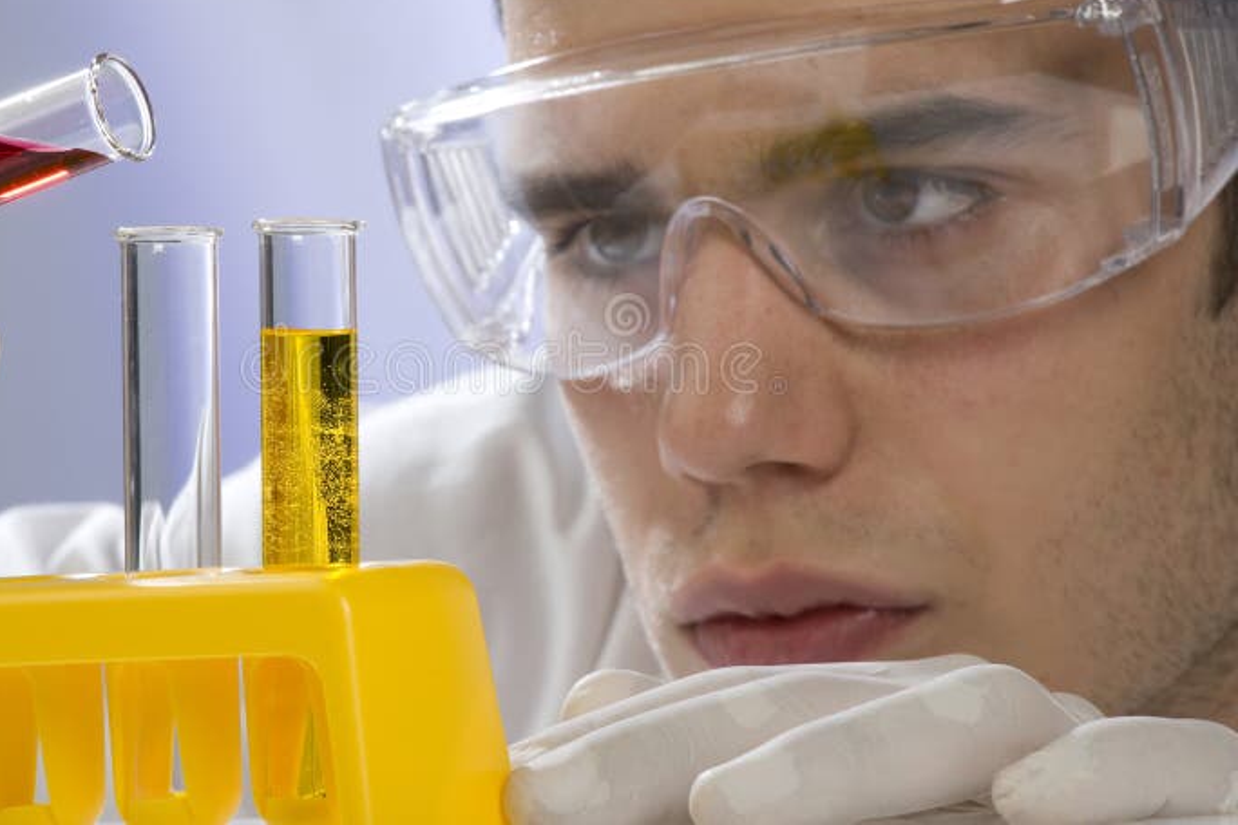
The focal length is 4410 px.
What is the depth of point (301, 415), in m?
0.649
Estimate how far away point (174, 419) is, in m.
0.659
